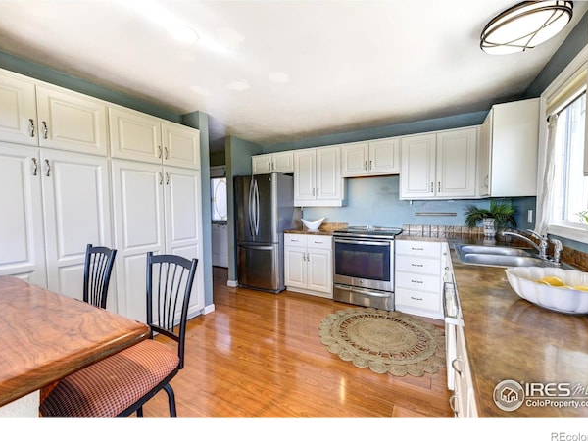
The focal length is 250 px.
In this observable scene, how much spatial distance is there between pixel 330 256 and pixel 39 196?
282cm

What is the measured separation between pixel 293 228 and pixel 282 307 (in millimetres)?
1209

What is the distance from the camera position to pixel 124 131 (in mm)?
2231

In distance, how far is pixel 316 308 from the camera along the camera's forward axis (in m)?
3.08

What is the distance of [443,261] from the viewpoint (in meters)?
2.61

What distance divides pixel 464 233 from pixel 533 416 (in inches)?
115

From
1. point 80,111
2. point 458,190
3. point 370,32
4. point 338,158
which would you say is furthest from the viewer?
point 338,158

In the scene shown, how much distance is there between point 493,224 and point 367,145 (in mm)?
1705

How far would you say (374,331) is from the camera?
2.45 meters

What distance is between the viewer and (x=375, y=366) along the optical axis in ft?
6.31

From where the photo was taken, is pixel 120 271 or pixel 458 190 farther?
pixel 458 190

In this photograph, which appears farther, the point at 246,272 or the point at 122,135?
the point at 246,272

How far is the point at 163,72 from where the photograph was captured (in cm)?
204

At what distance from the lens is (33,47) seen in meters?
1.76

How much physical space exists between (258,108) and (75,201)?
1888mm

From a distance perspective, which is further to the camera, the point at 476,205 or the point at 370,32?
the point at 476,205

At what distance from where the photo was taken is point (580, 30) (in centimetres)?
140

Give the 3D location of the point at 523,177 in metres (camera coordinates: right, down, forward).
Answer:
(1.92, -0.36, 2.04)

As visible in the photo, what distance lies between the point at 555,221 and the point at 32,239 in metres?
3.68

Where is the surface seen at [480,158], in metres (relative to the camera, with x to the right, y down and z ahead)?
(1.98, -0.66, 2.59)

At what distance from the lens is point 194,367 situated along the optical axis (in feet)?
6.48

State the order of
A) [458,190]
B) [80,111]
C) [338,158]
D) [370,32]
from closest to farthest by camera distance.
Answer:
1. [370,32]
2. [80,111]
3. [458,190]
4. [338,158]

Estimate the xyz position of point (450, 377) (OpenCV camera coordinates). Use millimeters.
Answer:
(944, 948, 1482)
